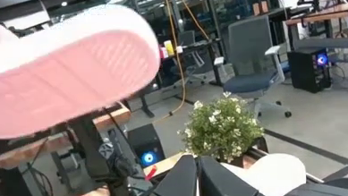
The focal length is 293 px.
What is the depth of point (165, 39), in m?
4.847
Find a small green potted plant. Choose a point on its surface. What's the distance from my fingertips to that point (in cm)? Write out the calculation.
Where the fingertips would meet: pixel (203, 165), depth ≈ 10.9 cm
Small green potted plant: pixel (224, 128), depth ≈ 63.4 cm
Forward = object depth − fingertip depth = 63.4 − 10.9 = 52.5 cm
Right of the fingertips ≈ 9.5 cm
Down from the fingertips ≈ 0.8 cm
Distance = √(forward² + right² + down²) = √(52.5² + 9.5² + 0.8²) = 53.4 cm
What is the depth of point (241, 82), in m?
3.082
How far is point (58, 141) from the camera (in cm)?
162.9
